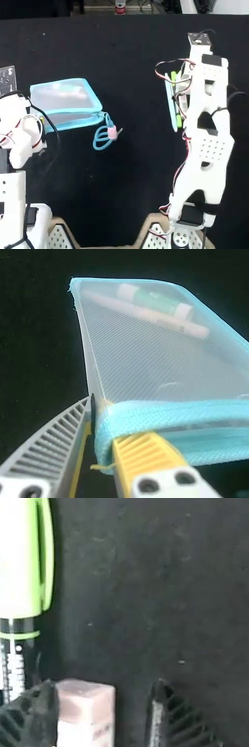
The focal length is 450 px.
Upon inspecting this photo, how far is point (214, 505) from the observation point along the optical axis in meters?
0.115

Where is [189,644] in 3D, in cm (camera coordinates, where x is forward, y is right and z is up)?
(12.5, 1.7, -0.6)

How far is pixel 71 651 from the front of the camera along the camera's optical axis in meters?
0.124

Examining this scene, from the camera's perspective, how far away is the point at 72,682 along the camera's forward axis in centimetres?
12.6

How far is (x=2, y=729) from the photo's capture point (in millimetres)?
105

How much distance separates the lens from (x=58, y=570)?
118 mm

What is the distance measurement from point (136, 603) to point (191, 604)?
1.4 cm

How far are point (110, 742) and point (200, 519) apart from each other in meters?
0.065

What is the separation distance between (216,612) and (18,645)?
0.053 metres

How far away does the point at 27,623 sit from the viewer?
0.115 m

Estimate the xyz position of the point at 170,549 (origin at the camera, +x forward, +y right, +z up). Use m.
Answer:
(0.117, 0.012, 0.018)

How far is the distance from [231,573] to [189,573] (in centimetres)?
1.1

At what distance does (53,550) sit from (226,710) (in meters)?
0.065

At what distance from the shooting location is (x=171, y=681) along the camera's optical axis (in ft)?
0.419

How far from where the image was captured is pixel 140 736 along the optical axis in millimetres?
132

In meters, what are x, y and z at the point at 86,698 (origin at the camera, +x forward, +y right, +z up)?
(0.117, -0.010, -0.020)

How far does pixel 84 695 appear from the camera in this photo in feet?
0.388
